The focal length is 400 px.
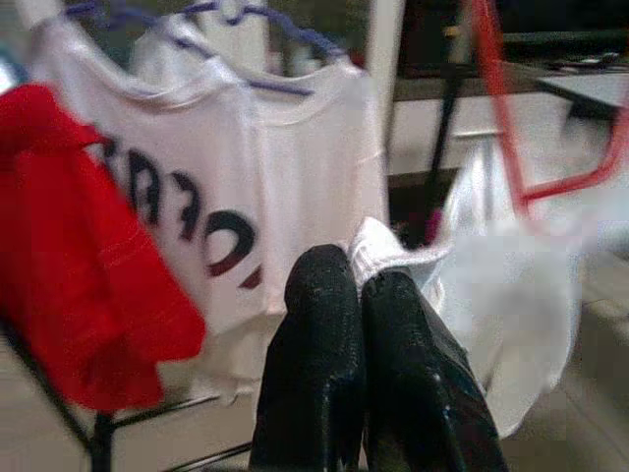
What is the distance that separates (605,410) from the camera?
36.76 inches

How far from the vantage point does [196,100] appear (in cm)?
41.8

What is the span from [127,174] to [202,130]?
0.159m

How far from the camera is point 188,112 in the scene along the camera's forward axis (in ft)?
1.414

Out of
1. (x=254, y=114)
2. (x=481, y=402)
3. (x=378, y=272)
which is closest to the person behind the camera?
(x=481, y=402)

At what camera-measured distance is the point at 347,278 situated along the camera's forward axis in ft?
0.255

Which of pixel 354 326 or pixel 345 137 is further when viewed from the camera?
pixel 345 137

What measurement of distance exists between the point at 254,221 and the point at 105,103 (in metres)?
0.233

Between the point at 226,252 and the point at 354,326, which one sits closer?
the point at 354,326

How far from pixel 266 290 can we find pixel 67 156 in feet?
0.841

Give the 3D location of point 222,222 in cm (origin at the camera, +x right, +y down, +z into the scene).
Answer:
(-11.2, -1.7, 47.6)

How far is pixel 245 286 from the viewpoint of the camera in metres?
0.514

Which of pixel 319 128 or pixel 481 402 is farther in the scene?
pixel 319 128

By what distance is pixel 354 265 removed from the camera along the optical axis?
0.282 ft

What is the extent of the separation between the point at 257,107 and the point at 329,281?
13.93 inches

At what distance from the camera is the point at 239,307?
1.729 feet

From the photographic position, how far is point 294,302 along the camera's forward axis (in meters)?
0.074

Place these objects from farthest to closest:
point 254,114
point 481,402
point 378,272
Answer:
point 254,114
point 378,272
point 481,402

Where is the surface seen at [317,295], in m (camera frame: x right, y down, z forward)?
(0.000, 0.010, 0.072)

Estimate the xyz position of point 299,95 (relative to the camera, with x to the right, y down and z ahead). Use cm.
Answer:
(-2.0, -16.4, 46.5)

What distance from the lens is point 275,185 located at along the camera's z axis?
430 millimetres

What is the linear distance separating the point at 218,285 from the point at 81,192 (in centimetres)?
19.4

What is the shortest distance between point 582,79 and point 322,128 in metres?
0.589
